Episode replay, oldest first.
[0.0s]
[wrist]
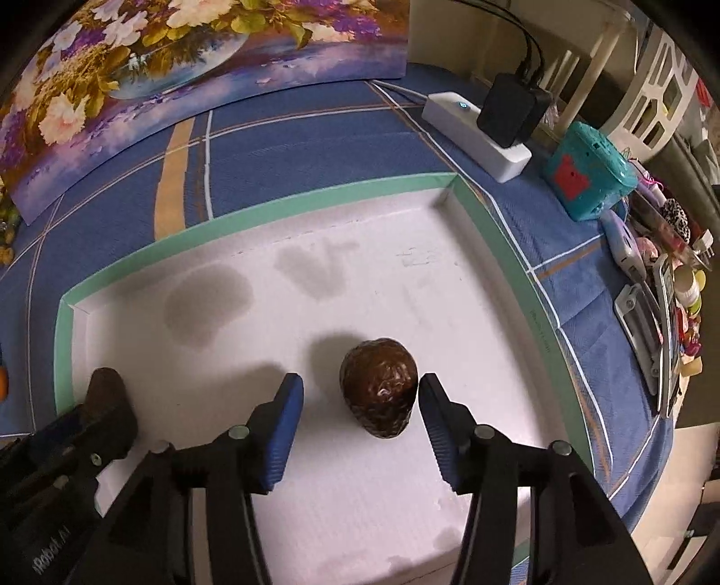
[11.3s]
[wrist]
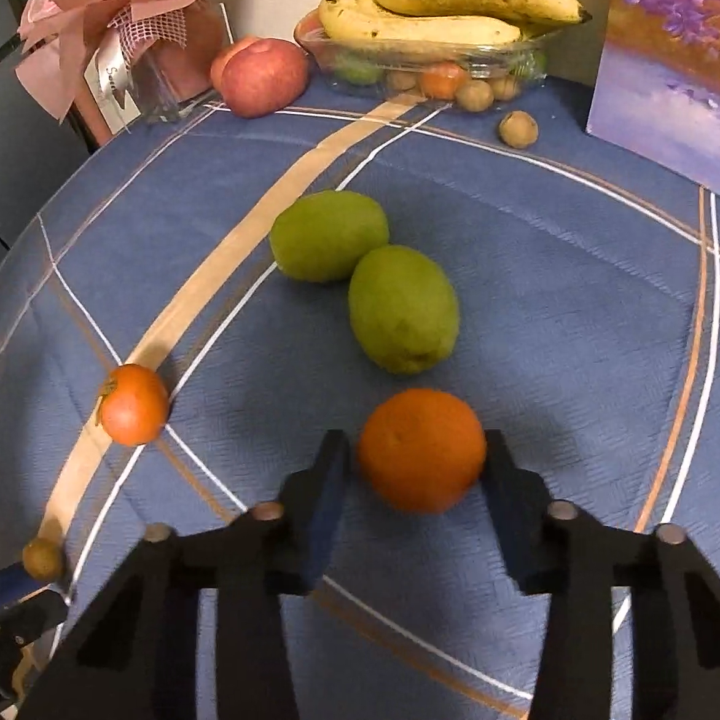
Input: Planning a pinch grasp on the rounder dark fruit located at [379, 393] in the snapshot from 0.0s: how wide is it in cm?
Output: Something like 3.4 centimeters.
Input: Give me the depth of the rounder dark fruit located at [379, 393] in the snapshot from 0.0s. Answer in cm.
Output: Roughly 10.8 centimeters.
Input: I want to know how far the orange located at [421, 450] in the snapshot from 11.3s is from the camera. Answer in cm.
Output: Roughly 9.9 centimeters.
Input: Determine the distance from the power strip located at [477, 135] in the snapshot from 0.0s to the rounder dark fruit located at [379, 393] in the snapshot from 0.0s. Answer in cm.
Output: ~23.8 centimeters
